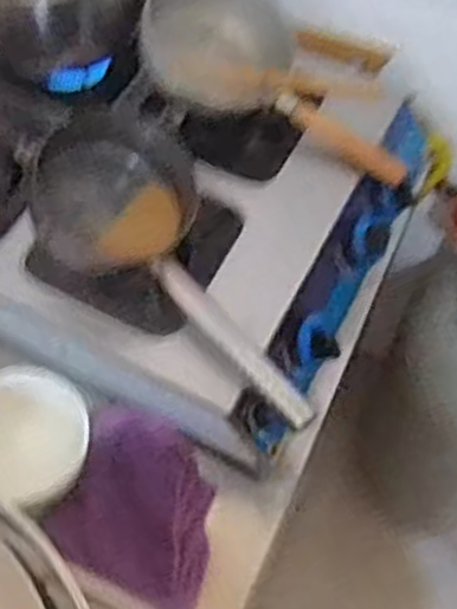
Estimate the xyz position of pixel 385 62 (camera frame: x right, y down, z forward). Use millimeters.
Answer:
(194, -302, 1038)

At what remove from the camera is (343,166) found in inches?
36.07

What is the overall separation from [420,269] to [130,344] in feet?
2.108

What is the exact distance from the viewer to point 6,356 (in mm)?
886

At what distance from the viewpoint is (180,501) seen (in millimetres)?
839

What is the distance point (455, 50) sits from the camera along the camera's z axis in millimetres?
1020

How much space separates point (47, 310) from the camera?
0.854 m

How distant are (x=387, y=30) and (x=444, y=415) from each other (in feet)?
1.825

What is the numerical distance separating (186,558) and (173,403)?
147mm

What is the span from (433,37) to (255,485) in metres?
0.576

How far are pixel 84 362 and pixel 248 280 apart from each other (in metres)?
0.188

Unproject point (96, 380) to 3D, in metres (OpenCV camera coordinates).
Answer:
(-0.137, 0.077, 0.855)

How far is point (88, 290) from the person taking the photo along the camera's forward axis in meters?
0.810

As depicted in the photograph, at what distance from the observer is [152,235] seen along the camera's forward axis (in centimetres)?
82.5

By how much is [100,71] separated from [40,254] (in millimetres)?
245

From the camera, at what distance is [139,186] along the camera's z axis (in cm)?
86.2

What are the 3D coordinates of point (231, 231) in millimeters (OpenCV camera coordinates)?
(2, -78, 878)

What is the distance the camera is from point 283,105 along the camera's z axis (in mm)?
921
